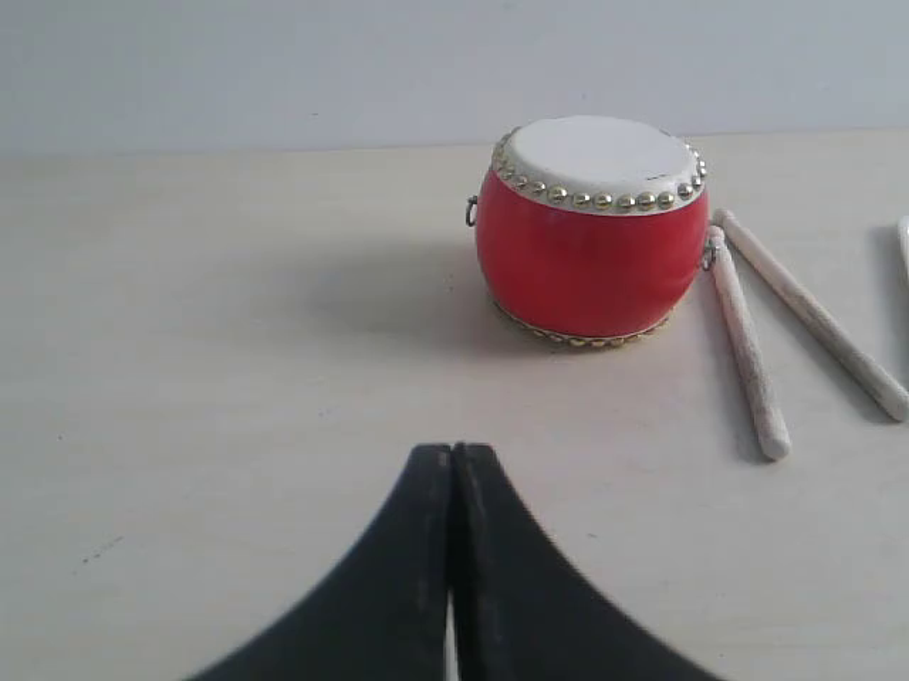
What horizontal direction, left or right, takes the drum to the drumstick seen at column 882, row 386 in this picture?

right

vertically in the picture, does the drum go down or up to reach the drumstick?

down

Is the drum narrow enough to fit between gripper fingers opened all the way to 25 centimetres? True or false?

True

